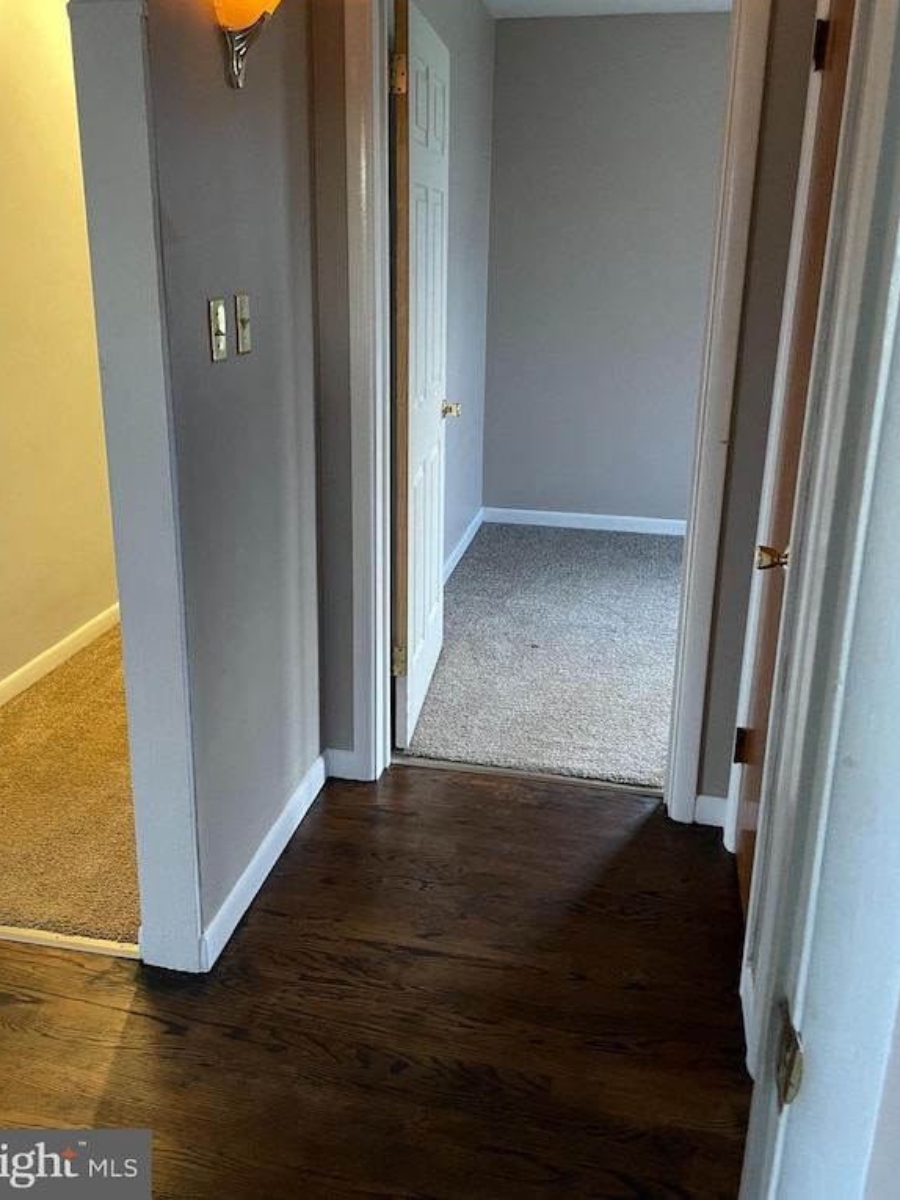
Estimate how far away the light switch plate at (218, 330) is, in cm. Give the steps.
Endpoints: (216, 298), (219, 362)
Physical span ≈ 12.5 cm
Apparent span = √((219 - 216)² + (362 - 298)²) = 64 px
Focal length ≈ 940 px
Depth = focal length × physical span / apparent span = 940 × 12.5 / 64 = 183.6 cm
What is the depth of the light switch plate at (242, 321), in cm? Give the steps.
Endpoints: (241, 294), (244, 355)
Physical span ≈ 12.9 cm
Apparent span = √((244 - 241)² + (355 - 294)²) = 61 px
Depth = focal length × physical span / apparent span = 940 × 12.9 / 61 = 198.8 cm
